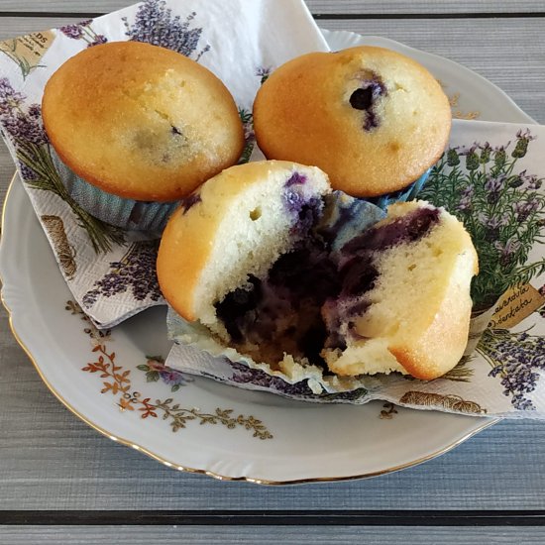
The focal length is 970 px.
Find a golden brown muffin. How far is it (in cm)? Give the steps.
Position in the image: (141, 121)
Endpoints: (44, 95), (242, 147)
Apparent span = sqrt((242 - 44)^2 + (147 - 95)^2) = 205 px
Physical span: about 6.9 cm
Distance = focal length * physical span / apparent span = 970 * 6.9 / 205 = 32.6 cm
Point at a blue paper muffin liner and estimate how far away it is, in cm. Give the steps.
Position in the image: (115, 204)
Endpoints: (54, 165), (163, 226)
Apparent span = sqrt((163 - 54)^2 + (226 - 165)^2) = 125 px
Physical span: about 4.3 cm
Distance = focal length * physical span / apparent span = 970 * 4.3 / 125 = 33.4 cm
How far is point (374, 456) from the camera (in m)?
0.293
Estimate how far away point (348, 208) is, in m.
0.315
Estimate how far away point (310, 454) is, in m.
0.295
